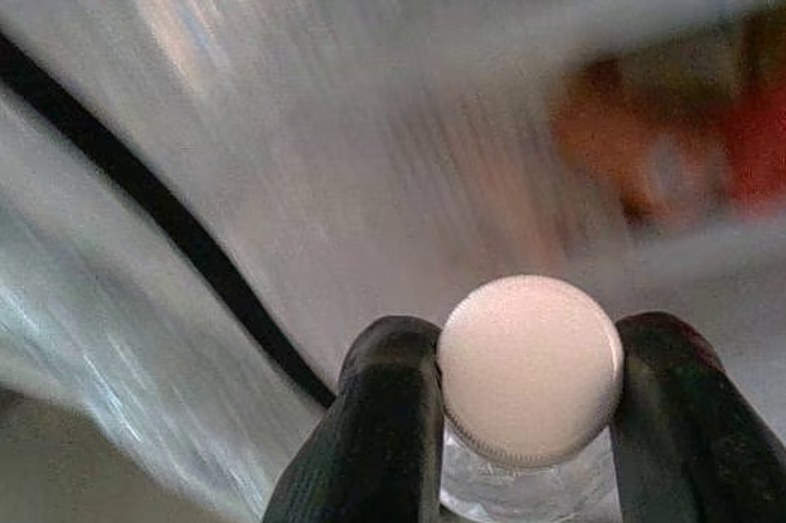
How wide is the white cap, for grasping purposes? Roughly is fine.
3 cm
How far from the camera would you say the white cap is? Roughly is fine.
9 cm
